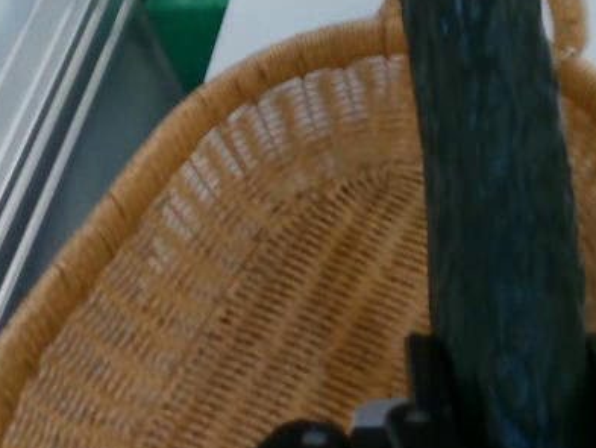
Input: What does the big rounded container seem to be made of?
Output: Woven wicker
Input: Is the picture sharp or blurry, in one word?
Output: Blurry
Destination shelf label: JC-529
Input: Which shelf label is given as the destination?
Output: JC-529
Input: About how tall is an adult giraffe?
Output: An adult giraffe is usually about 4.5 to 5.5 metres tall.
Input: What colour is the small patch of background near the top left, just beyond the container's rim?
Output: Green
Input: Relative to the camera, is the long dark green cucumber at (492, 152) nearer than the wicker basket at (235, 351)? Yes or no?
Output: Yes
